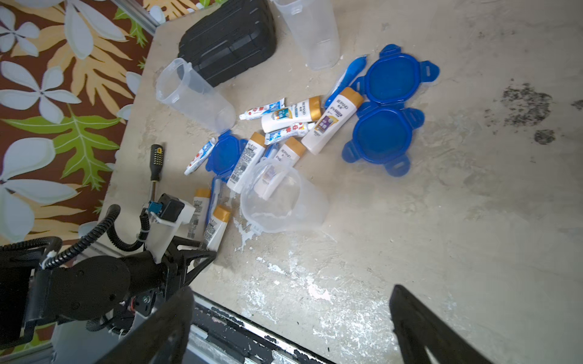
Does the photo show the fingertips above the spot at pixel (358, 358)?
yes
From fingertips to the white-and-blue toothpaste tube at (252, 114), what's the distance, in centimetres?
39.7
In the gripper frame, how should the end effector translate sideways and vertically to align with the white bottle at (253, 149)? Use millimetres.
left 74, down 41
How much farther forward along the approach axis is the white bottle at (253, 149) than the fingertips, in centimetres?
32.7
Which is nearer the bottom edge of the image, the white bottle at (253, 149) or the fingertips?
the fingertips
